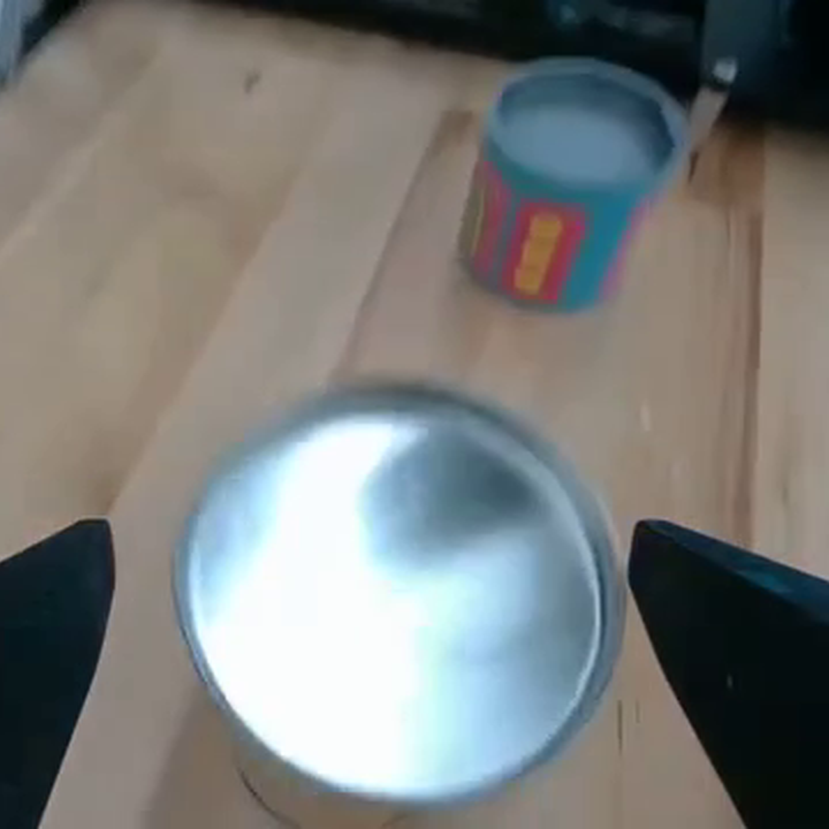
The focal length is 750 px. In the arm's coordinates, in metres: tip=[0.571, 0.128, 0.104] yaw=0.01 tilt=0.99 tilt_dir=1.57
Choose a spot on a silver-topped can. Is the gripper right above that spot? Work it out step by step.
Silver-topped can: at (392, 604)
Spot straight below the gripper: (377, 584)
Gap right in the picture ≈ 0.002 m
Gap up in the picture ≈ -0.003 m
Picture right, in the arm's axes = (cos(yaw), sin(yaw)) = (cos(0.01), sin(0.01)) = (1.000, 0.010)
Picture up, in the arm's axes = (-sin(yaw), cos(yaw)) = (-0.010, 1.000)
Move = gap right × picture right + gap up × picture up = 0.002 × (1.000, 0.010) + (-0.003) × (-0.010, 1.000) = (0.002, -0.003) m
Target = tip + move = (0.571, 0.128) + (0.002, -0.003) = (0.573, 0.125) m
Length of the move = √(0.002² + (-0.003)²) = 0.004 m
Lined up (within 0.02 m)? 0.004 < 0.02, so yes
